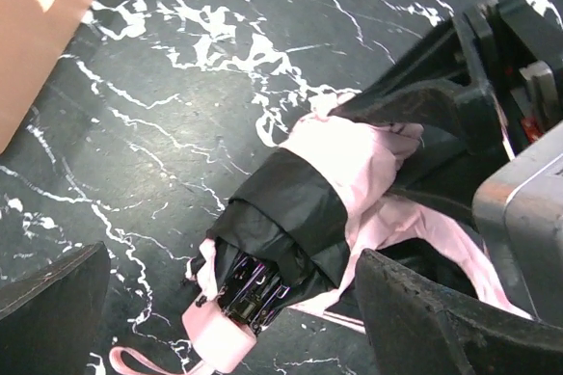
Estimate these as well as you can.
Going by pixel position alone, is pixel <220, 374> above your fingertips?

No

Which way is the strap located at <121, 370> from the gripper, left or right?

Left

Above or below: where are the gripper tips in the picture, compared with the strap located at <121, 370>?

Above

